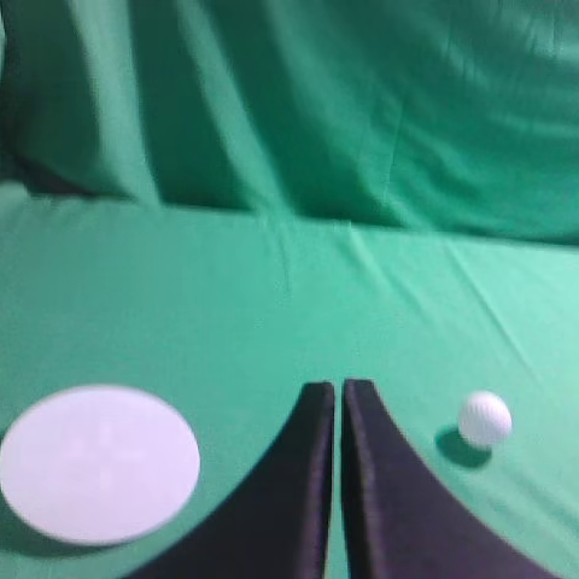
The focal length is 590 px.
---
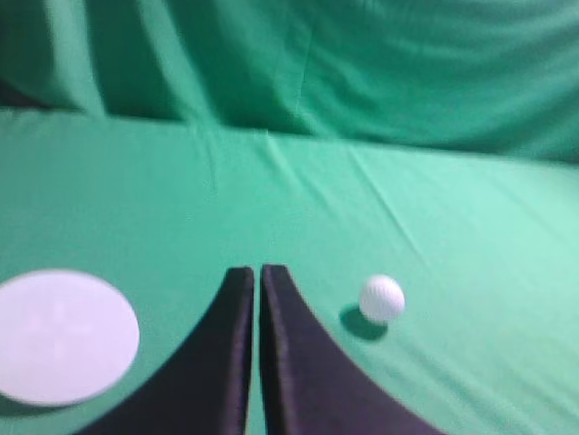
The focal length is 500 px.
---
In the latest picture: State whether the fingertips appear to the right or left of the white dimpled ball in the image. Left
